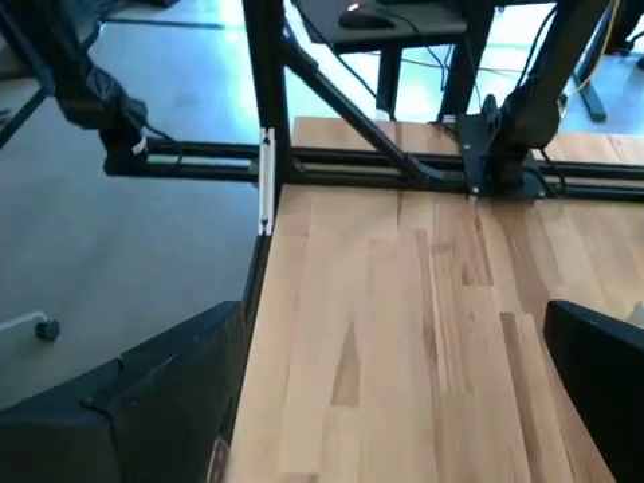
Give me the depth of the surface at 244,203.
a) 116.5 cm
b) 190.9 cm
b

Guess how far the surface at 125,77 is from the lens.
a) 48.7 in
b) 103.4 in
b

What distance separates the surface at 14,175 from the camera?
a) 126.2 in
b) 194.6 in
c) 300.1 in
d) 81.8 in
d

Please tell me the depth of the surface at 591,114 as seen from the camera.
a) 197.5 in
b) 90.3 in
b

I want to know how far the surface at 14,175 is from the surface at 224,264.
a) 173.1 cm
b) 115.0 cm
b

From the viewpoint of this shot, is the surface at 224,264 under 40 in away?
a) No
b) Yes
a

